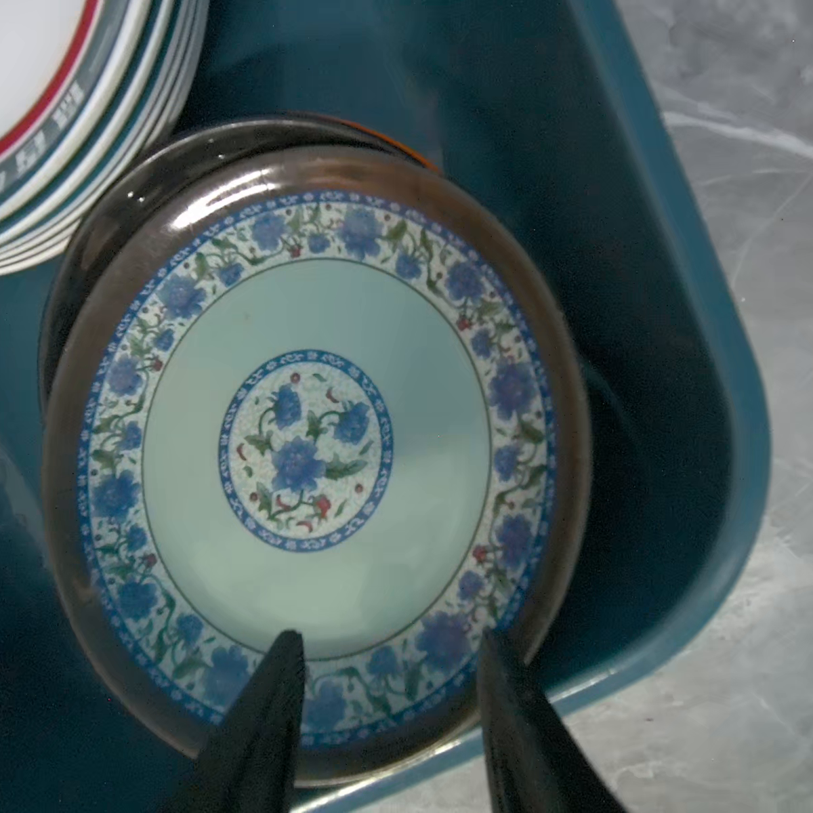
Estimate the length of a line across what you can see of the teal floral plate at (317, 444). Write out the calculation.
Physical span: about 13.9 cm
Opposite edges: (55, 393), (581, 530)
Span in the image = sqrt((581 - 55)^2 + (530 - 393)^2) = 544 px
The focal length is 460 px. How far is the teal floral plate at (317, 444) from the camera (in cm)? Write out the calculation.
Distance from the camera = focal length * physical span / span in the image = 460 * 13.9 / 544 = 11.8 cm
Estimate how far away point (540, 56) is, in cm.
9.9
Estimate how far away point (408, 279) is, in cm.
12.1
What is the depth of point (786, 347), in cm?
15.7
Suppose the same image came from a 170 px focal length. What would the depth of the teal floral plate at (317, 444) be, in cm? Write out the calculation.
Distance from the camera = focal length * physical span / span in the image = 170 * 13.9 / 544 = 4.3 cm
